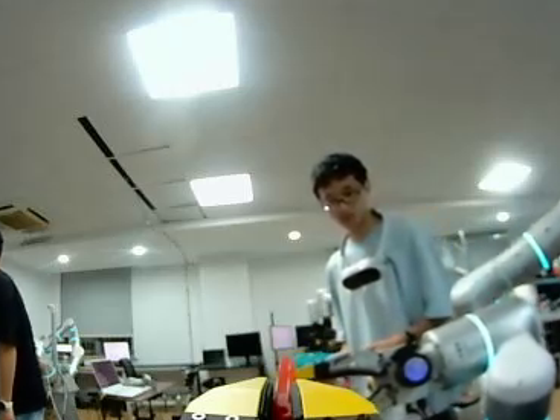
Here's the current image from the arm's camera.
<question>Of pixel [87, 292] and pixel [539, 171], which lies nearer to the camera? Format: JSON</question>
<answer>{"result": "pixel [539, 171]"}</answer>
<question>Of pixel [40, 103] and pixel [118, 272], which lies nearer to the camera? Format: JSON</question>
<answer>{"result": "pixel [40, 103]"}</answer>
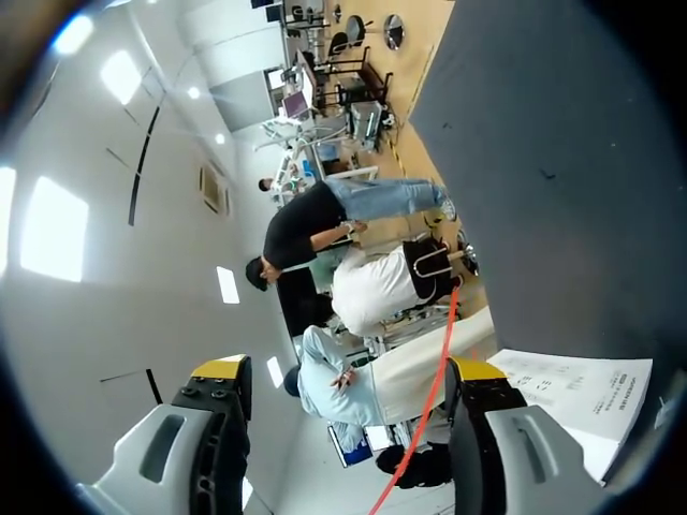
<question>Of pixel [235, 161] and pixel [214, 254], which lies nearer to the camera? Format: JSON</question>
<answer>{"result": "pixel [214, 254]"}</answer>
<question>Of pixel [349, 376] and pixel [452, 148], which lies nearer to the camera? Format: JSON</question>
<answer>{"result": "pixel [452, 148]"}</answer>
